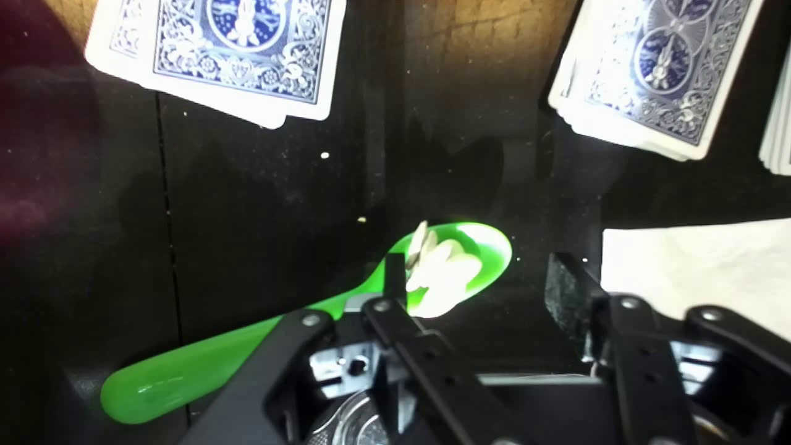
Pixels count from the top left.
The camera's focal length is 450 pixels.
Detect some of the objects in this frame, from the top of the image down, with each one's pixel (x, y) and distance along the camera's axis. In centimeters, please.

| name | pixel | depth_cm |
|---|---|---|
| blue playing card | [125, 39] | 15.1 |
| blue playing card | [274, 48] | 15.7 |
| blue playing card | [662, 67] | 17.2 |
| dark red object | [49, 111] | 15.3 |
| white paper napkin | [744, 269] | 20.0 |
| green plastic spoon | [144, 390] | 15.9 |

